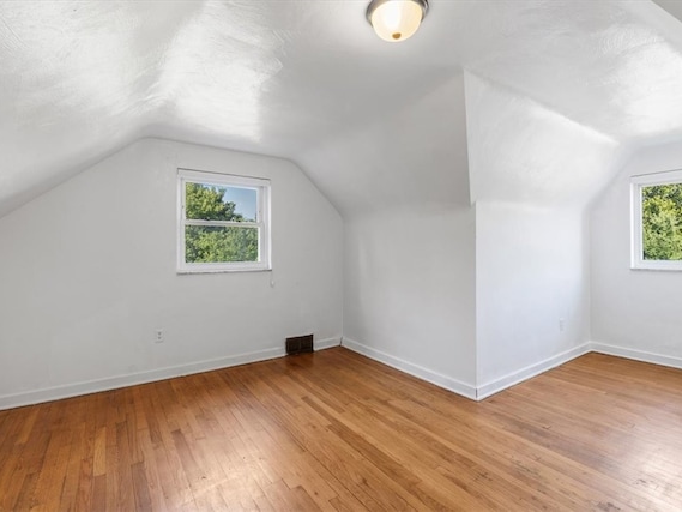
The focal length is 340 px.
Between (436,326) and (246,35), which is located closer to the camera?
(246,35)

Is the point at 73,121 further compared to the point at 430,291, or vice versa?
the point at 430,291

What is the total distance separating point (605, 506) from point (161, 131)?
393cm

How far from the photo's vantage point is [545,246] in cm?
352

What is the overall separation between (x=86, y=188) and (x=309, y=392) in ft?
8.58

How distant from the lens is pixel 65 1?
0.93 meters

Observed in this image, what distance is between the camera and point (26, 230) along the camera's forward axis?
267cm

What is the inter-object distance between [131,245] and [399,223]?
2600mm

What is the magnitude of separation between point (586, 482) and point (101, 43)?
2.99 meters

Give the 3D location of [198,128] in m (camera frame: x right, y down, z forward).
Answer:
(-1.25, -1.11, 2.93)

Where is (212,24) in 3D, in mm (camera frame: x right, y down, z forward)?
(-591, -1066, 1546)

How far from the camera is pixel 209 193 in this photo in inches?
140

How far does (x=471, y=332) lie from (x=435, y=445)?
1030 mm

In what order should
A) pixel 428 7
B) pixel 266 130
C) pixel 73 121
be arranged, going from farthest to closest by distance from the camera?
pixel 266 130 > pixel 73 121 > pixel 428 7

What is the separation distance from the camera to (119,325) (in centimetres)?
302

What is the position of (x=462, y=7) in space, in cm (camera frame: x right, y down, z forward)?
(53, -110, 149)

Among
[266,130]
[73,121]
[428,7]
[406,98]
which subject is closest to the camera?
[428,7]

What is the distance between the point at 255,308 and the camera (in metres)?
3.73

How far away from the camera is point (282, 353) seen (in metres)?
3.88

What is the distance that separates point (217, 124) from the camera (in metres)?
2.82

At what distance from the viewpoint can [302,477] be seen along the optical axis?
1.83 metres

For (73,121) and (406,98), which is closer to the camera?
(73,121)

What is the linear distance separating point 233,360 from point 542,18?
3.64 metres
